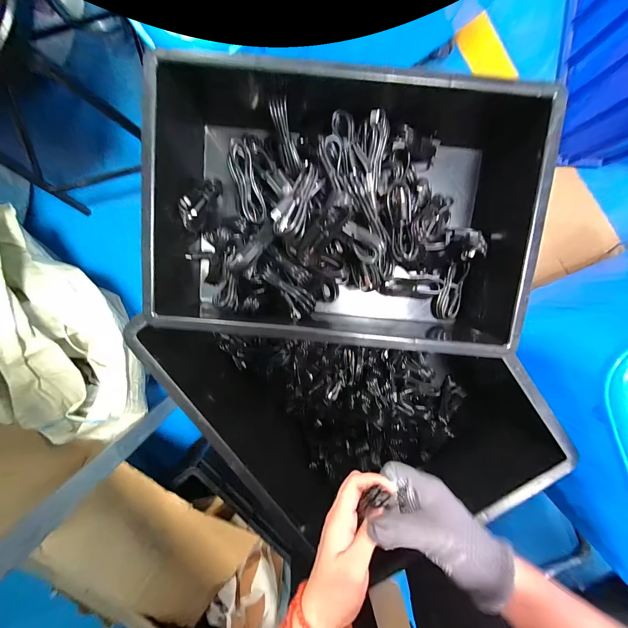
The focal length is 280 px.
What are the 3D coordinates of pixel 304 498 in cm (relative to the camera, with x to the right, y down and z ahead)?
(-1.8, 35.8, 53.6)

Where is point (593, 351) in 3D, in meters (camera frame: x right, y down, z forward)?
(0.419, 0.057, 0.412)

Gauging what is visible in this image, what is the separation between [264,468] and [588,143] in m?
1.133

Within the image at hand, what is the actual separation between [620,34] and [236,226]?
1.000 meters

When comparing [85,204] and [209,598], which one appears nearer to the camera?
[209,598]

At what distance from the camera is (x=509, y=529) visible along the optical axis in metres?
1.155

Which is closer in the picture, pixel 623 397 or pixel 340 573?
pixel 340 573

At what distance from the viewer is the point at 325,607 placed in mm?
230

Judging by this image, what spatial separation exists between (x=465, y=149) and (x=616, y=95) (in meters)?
0.670

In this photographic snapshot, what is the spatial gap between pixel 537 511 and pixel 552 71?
1.516 m

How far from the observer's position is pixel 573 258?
2.748ft

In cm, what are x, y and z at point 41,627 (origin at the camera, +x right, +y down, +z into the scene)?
(-127.5, 147.0, 129.1)

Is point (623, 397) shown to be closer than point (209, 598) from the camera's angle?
Yes

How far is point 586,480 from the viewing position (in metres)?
0.440

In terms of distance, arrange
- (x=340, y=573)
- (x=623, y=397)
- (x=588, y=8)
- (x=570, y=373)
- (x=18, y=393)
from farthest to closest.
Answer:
(x=588, y=8)
(x=18, y=393)
(x=570, y=373)
(x=623, y=397)
(x=340, y=573)

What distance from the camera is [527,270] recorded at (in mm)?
254

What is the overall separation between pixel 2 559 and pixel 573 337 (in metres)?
0.872

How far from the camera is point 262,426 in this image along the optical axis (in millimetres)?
558

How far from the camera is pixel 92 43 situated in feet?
2.550

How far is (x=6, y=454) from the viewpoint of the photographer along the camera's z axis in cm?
57.0

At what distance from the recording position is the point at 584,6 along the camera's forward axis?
2.325 feet

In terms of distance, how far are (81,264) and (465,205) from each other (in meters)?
1.032

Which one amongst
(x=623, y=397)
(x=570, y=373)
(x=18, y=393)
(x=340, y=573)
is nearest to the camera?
(x=340, y=573)
